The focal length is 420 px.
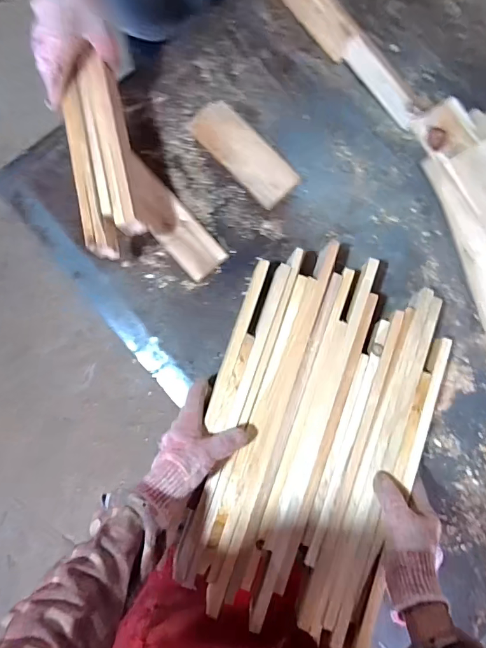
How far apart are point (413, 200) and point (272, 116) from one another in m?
0.259

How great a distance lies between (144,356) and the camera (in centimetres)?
61.9

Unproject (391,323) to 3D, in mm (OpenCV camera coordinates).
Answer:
(203, 0, 575)

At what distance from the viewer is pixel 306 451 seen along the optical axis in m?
0.548

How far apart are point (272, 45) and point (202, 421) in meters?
0.620

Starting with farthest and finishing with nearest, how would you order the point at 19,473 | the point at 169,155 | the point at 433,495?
the point at 19,473, the point at 169,155, the point at 433,495

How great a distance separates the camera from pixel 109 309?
0.631 metres

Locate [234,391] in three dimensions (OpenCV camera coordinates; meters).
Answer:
(-0.011, 0.088, 0.553)

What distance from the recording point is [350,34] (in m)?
0.650

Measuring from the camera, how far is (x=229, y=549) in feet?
1.722

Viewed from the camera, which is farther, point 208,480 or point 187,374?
point 187,374

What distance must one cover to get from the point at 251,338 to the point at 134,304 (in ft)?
0.640

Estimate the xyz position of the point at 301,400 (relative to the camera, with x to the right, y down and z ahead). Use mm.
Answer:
(77, 101, 558)

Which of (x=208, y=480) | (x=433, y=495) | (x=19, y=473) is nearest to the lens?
(x=208, y=480)

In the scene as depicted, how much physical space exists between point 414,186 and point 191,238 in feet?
1.178

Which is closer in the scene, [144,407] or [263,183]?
[263,183]

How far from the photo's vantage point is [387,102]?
0.667 metres

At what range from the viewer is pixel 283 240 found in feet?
2.133

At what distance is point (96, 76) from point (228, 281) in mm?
331

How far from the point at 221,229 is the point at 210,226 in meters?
0.017

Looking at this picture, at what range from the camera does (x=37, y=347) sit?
4.045 ft

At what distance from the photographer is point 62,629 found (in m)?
0.326

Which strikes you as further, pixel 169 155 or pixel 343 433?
pixel 169 155
